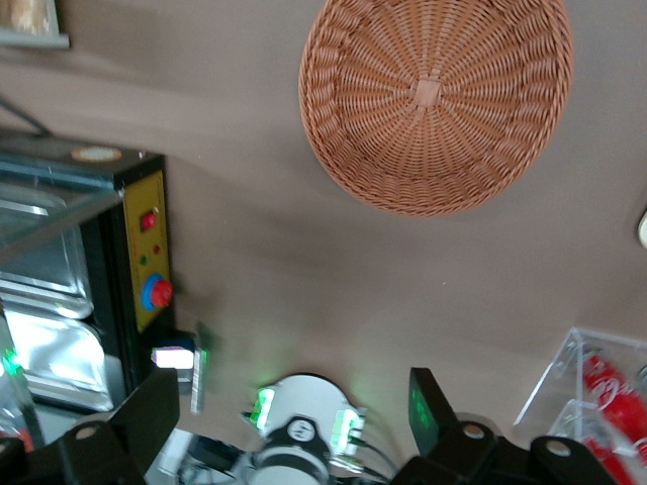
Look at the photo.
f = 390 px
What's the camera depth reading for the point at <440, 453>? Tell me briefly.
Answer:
3.7 inches or so.
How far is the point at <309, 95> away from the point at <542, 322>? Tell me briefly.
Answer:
approx 18.8 inches
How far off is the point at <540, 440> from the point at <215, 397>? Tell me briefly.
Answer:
Straight line: 31.1 inches.
